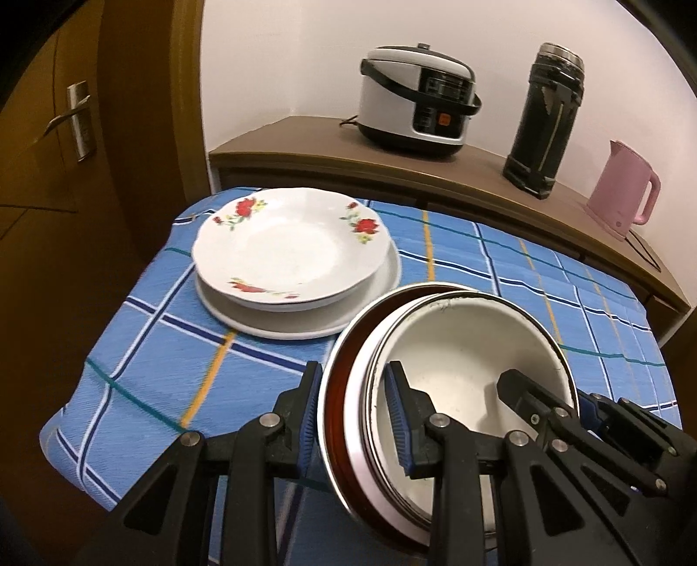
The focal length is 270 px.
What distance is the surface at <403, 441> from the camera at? 7.3 cm.
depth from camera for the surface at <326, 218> 27.7 cm.
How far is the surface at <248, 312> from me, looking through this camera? 19.5 cm.
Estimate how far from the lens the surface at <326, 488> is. 12.7 cm.
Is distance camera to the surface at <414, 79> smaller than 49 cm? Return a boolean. True
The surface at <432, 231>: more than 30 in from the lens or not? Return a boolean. False
